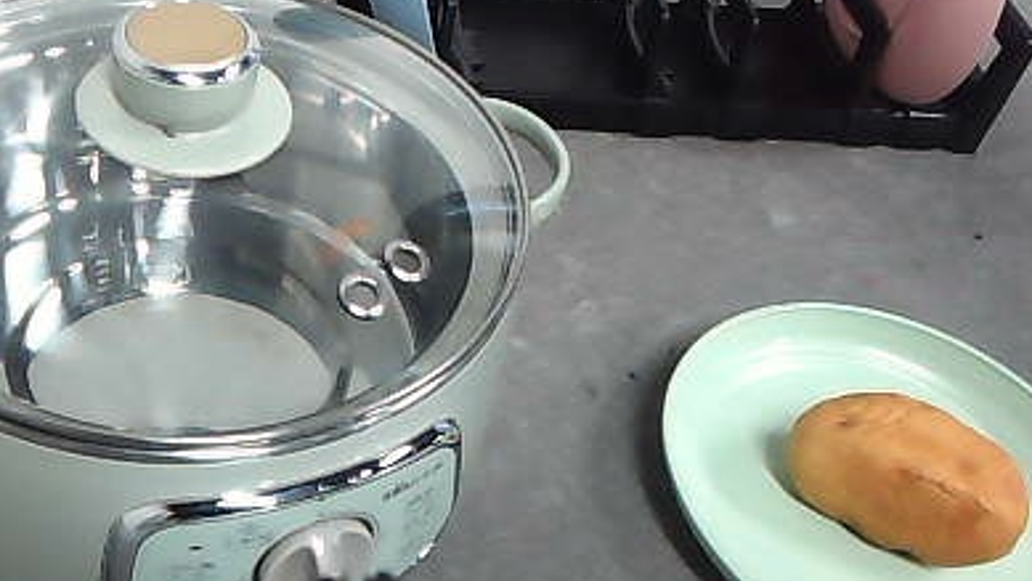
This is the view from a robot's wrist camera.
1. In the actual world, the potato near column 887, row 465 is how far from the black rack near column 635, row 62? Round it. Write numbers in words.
Twelve inches
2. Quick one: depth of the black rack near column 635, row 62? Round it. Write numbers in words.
Twenty-eight inches
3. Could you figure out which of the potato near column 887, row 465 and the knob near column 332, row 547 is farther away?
The potato
